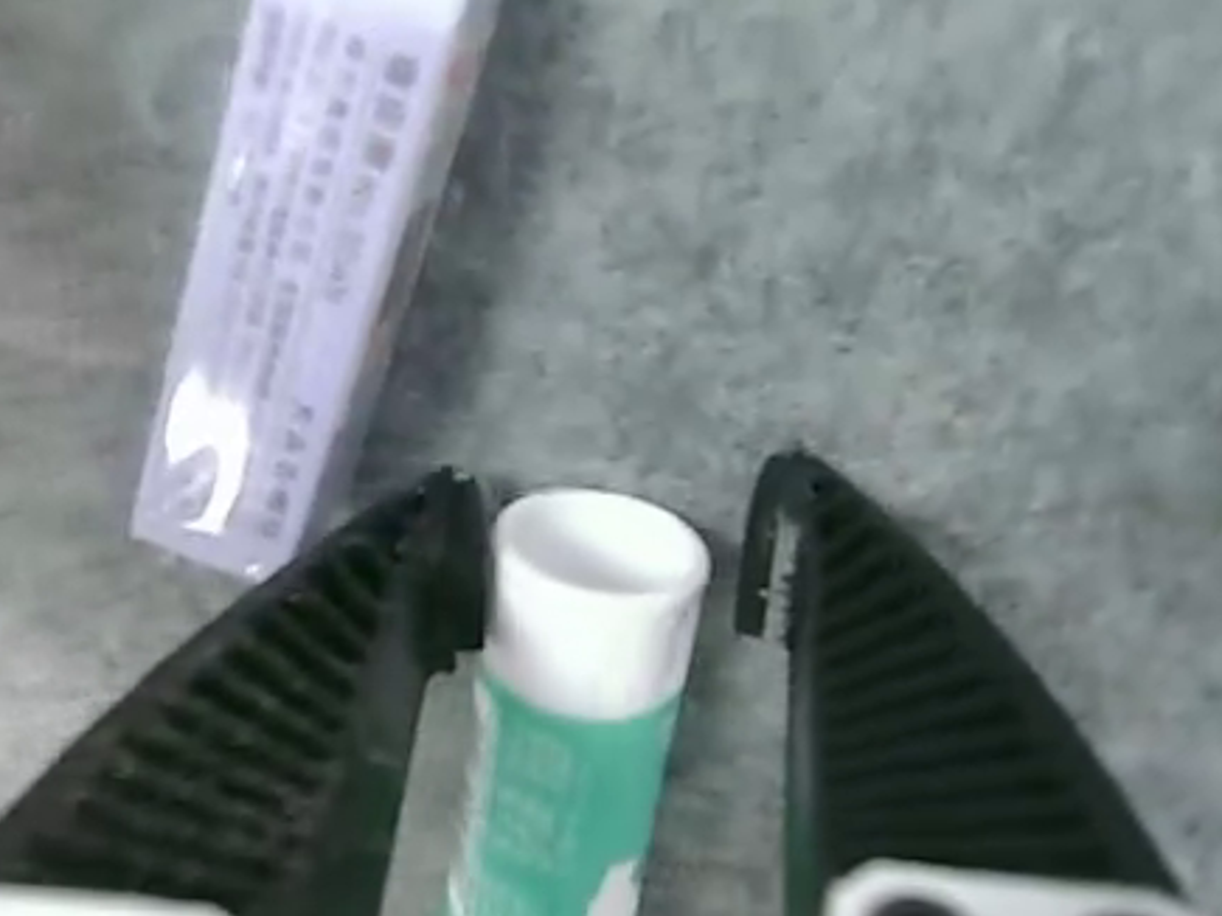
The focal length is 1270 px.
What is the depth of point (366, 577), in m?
0.109
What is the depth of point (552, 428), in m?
0.117
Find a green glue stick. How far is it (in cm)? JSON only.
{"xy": [546, 813], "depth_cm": 11.4}
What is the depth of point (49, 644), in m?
0.130
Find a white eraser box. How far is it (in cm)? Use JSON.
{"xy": [321, 203], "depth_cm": 9.4}
